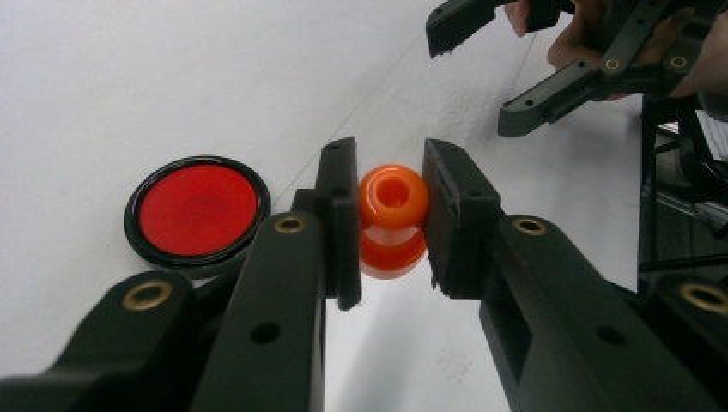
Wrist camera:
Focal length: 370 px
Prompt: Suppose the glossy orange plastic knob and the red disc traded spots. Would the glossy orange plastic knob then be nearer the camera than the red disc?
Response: no

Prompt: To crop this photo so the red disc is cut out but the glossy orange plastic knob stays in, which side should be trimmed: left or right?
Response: left

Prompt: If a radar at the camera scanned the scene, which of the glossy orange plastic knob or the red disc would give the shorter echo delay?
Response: the glossy orange plastic knob

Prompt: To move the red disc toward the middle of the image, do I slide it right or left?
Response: right

